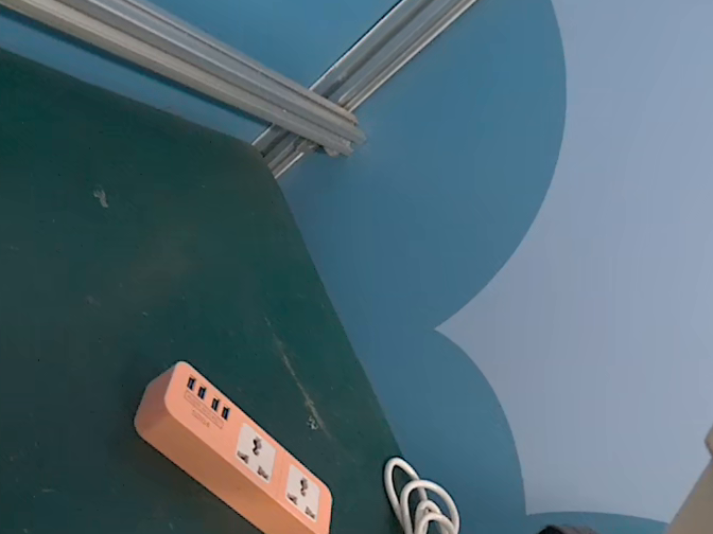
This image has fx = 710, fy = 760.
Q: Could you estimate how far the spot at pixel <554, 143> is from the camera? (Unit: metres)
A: Close to 0.693 metres.
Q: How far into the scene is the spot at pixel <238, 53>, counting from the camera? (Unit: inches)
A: 25.7 inches, roughly.
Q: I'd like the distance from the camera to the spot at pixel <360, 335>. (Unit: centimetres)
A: Depth: 76.3 centimetres.
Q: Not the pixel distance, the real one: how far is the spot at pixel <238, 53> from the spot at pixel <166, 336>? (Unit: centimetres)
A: Around 25.8 centimetres.
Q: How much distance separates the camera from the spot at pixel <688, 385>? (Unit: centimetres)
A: 61.7 centimetres from the camera.
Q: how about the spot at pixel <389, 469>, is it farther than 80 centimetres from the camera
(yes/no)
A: No
